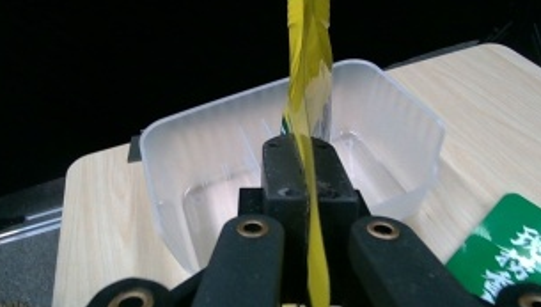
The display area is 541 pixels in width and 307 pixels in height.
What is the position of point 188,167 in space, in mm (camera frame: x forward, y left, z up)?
(394, 84, -14)

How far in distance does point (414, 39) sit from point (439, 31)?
0.09 metres

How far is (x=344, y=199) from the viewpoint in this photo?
0.08 m

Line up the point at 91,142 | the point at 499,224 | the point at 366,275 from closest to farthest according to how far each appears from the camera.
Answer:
1. the point at 366,275
2. the point at 499,224
3. the point at 91,142

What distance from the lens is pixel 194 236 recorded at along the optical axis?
1.216ft

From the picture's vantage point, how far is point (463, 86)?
48.9cm

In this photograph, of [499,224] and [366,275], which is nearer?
[366,275]

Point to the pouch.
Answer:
(307, 57)

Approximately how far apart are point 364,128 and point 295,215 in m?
0.37

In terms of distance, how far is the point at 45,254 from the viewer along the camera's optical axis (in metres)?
1.13

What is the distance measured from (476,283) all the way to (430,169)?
0.10 meters

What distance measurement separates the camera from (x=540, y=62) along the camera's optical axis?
4.274 ft

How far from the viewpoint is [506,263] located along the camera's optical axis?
12.36 inches

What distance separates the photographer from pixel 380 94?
38.5cm

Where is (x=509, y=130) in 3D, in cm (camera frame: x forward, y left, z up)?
(42.8, -26.2, 2.6)

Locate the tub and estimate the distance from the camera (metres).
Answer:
(187, 155), 0.383 metres

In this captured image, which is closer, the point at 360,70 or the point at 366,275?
the point at 366,275

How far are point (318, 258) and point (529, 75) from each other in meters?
0.54

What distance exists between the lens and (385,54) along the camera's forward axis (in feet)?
4.23
